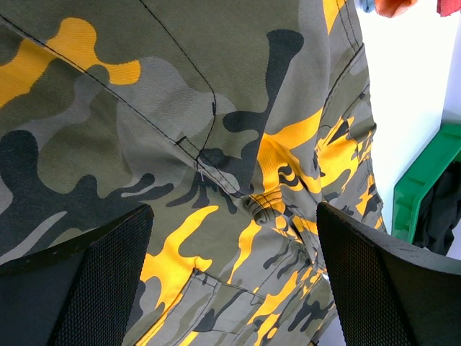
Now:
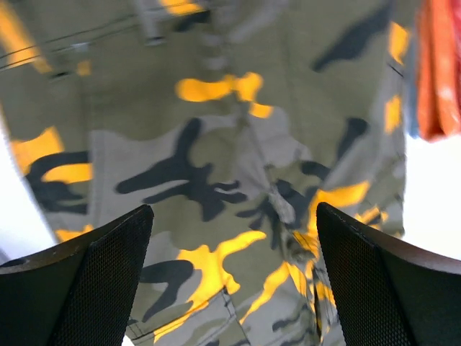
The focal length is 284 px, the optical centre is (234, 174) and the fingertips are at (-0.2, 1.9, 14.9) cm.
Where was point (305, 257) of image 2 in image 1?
[269, 217]
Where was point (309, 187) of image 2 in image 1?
[245, 146]
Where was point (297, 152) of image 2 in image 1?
[211, 107]
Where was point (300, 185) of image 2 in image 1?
[233, 147]
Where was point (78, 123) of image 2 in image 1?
out of view
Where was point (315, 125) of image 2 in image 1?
[222, 61]
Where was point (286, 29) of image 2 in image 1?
out of view
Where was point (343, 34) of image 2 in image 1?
out of view
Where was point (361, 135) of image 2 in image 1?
[297, 54]
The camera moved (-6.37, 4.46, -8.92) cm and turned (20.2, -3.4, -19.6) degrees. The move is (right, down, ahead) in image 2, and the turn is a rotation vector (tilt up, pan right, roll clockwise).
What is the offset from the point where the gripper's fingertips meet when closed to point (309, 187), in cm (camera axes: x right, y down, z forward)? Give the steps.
Same point in image 1: (245, 146)
Lens distortion: small
Corrected for the turn = (245, 146) rotated by (-20.2, 3.4, 19.6) degrees = (254, 255)
Parallax in y = 255 - 187 = 68 px
Pixels from centre = 255 - 174 = 81 px
Depth = (focal length × move down - pixels from centre × move ahead) / parallax = (284 × 4.46 - 81 × (-8.92)) / 68 = (1266.64 - (-722.52)) / 68 = 1989.16 / 68 = 29.3 cm
Right of the camera = (x - centre x) × depth / focal length = (309 - 234) × 29.3 / 284 = 7.7 cm
Down from the camera = (y - centre y) × depth / focal length = (187 - 174) × 29.3 / 284 = 1.3 cm
From the fingertips = (right, down, depth) - fingertips = (7.7, 1.3, 29.3) - (-0.2, 1.9, 14.9) = (7.9, -0.6, 14.4) cm
Between the fingers? no
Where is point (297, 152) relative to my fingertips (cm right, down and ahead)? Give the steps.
Same point in image 1: (211, 107)
Lens distortion: small
Corrected for the turn = (211, 107) rotated by (-20.2, 3.4, 19.6) degrees = (234, 206)
Parallax in x = 234 - 297 = -63 px
Pixels from centre = 234 - 234 = 0 px
Depth = (focal length × move right - pixels from centre × move ahead) / parallax = (284 × (-6.37) - 0 × (-8.92)) / (-63) = (-1809.08 - 0) / (-63) = -1809.08 / (-63) = 28.7 cm
Right of the camera = (x - centre x) × depth / focal length = (297 - 234) × 28.7 / 284 = 6.4 cm
Down from the camera = (y - centre y) × depth / focal length = (152 - 174) × 28.7 / 284 = -2.2 cm
From the fingertips = (right, down, depth) - fingertips = (6.4, -2.2, 28.7) - (-0.2, 1.9, 14.9) = (6.6, -4.1, 13.8) cm
Between the fingers? no
